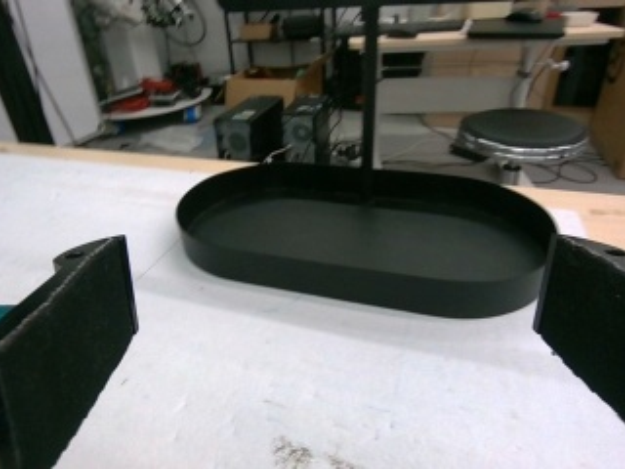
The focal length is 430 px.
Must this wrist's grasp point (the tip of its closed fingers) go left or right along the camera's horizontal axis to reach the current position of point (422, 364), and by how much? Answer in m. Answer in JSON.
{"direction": "right", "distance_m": 0.060}

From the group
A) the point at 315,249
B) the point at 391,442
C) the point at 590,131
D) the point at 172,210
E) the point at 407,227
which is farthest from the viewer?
the point at 590,131

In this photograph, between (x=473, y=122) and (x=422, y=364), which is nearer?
(x=422, y=364)

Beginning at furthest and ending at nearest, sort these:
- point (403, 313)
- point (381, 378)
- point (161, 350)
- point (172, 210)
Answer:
point (172, 210) → point (403, 313) → point (161, 350) → point (381, 378)

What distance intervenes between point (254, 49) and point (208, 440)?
3.413 meters

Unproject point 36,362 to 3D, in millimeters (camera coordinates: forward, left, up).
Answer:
(58, 40, -18)

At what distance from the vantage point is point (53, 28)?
233.6 centimetres

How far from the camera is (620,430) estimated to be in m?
0.209

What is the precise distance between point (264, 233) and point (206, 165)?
7.61 inches

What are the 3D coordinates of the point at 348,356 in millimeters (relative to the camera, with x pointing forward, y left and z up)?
(252, -21, -72)

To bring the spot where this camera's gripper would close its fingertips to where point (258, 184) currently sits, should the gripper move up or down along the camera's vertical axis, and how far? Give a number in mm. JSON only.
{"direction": "up", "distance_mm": 57}

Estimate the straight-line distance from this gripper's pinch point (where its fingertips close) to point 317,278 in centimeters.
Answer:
18.0

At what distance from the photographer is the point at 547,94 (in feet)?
7.627

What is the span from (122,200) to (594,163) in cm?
221.5

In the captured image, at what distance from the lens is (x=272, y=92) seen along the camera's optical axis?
2.663 meters

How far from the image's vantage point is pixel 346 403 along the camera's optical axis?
0.737 ft

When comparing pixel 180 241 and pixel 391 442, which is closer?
pixel 391 442

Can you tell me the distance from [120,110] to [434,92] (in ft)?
6.488

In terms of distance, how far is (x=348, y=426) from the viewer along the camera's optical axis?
0.213m

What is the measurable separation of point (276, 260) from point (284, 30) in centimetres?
304.6

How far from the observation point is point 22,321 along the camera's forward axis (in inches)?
2.24

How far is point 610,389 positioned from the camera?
7.8cm

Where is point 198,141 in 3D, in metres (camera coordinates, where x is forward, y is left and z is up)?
(2.598, 0.710, 0.576)

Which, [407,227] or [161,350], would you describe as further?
[407,227]

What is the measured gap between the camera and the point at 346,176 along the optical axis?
1.355ft

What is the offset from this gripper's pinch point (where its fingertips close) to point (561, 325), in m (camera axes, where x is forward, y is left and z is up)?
(-0.022, -0.049, -0.012)

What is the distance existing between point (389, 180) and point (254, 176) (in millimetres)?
132
